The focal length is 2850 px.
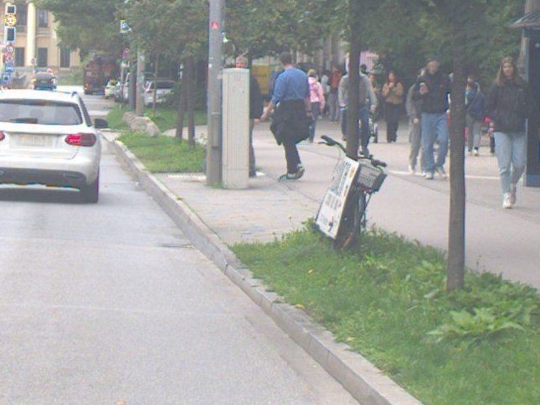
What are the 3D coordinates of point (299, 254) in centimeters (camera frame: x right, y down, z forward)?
(26, 45, 2510)

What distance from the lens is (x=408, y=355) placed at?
16050 millimetres

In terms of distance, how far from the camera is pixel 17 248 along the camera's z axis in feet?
86.0

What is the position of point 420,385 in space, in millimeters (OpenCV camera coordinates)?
(763, 924, 14633)

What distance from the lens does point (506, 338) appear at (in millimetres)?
16993

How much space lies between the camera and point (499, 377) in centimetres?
1497

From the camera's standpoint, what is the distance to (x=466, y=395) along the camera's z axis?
13757mm

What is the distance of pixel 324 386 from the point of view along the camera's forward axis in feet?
50.9

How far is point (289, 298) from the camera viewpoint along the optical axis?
2164cm

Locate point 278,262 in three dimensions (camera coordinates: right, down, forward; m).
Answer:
(0.07, 0.51, 24.72)

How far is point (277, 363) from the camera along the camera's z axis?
1652 cm

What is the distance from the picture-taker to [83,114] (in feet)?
121
